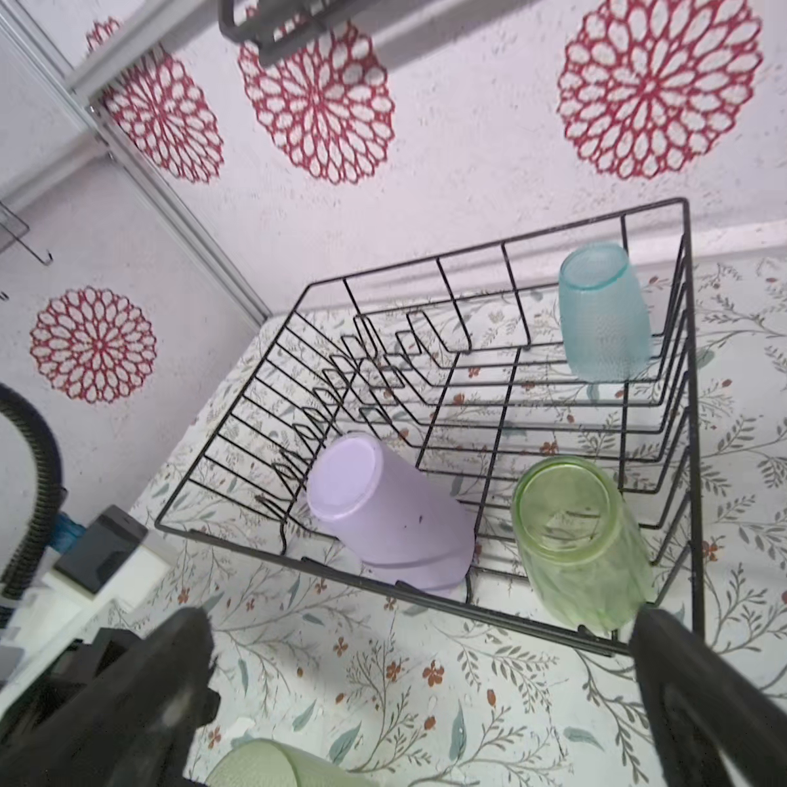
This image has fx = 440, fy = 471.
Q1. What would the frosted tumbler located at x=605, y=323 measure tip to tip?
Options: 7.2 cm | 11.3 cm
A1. 11.3 cm

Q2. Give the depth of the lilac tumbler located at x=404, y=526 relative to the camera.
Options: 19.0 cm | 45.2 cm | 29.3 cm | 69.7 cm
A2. 29.3 cm

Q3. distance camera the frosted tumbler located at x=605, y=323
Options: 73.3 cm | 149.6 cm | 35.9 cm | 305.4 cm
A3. 35.9 cm

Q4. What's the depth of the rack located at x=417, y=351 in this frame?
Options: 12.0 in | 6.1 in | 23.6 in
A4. 23.6 in

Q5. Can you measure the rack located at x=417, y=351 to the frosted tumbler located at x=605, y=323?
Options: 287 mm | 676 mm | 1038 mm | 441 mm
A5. 287 mm

